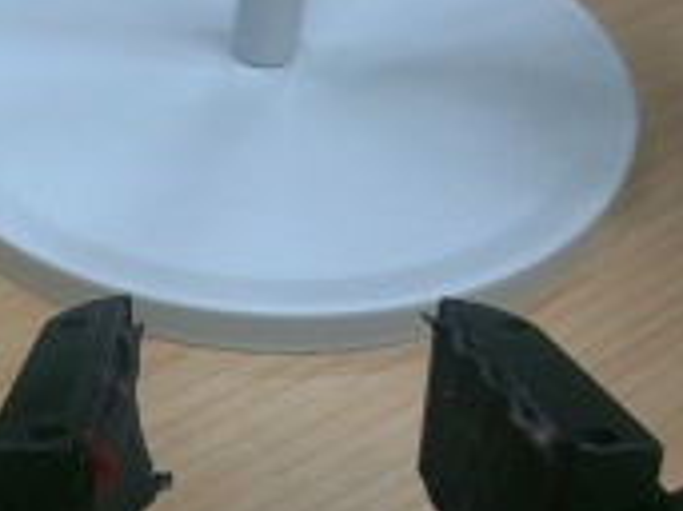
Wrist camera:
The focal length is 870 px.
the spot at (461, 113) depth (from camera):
25 centimeters
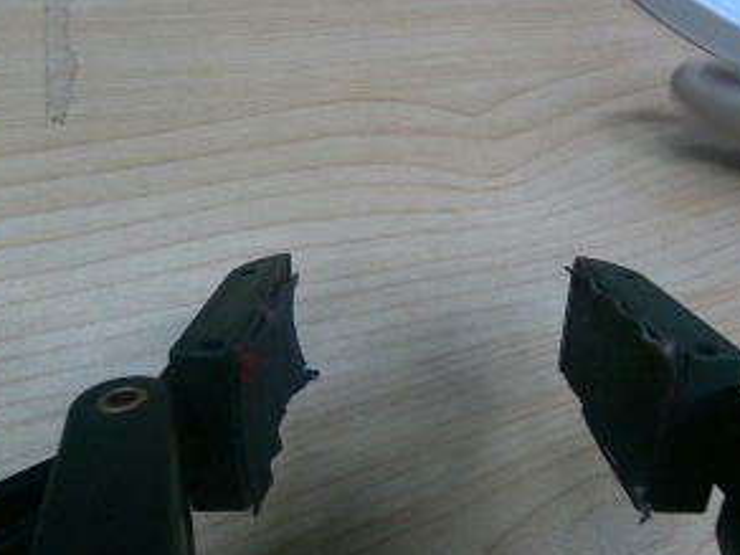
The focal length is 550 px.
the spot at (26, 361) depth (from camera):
12 centimeters
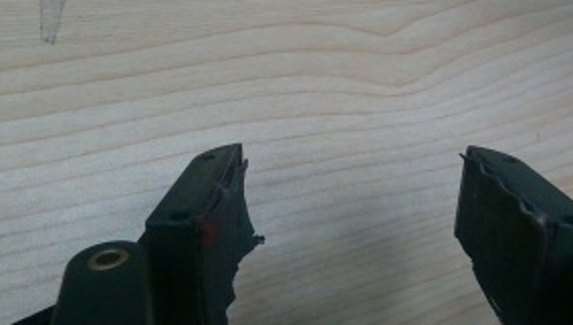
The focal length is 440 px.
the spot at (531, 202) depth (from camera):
7 centimeters
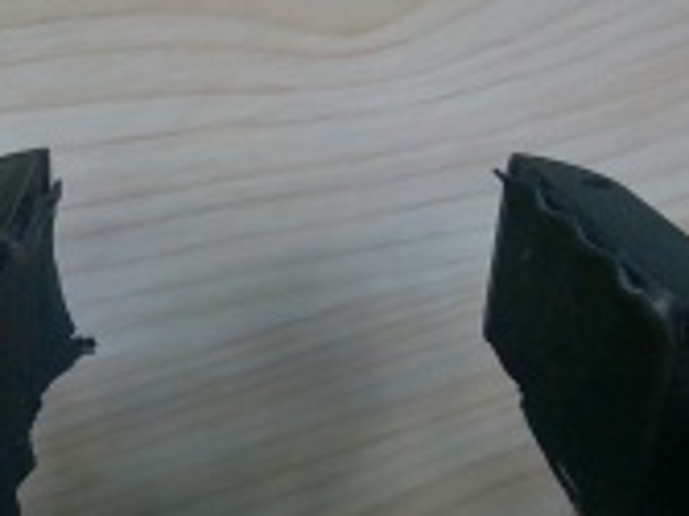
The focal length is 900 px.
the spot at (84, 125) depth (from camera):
14 centimeters
